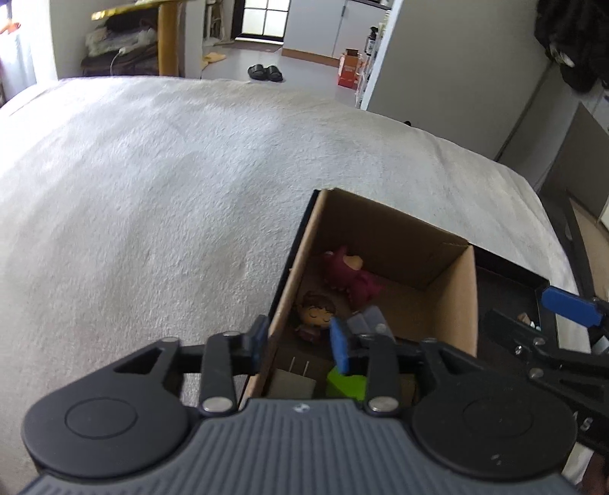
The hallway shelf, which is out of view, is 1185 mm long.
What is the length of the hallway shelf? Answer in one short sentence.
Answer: The hallway shelf is 1185 mm long.
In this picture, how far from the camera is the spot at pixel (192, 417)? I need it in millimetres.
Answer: 56 millimetres
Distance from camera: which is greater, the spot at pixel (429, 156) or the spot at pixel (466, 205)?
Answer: The spot at pixel (429, 156)
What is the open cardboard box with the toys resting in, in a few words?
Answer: A black tray or shallow box
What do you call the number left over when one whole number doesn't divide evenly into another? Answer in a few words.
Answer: The remainder
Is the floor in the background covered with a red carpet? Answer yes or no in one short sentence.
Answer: No, the floor in the background is a pale, smooth surface.
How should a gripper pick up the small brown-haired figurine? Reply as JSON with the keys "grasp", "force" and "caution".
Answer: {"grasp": "come in from above and close on both sides of the head or body", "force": "gentle", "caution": "avoid bumping the walls of the box or the items beside it"}
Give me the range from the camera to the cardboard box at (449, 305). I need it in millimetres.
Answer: 242 millimetres
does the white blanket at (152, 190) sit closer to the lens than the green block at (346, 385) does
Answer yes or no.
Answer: No
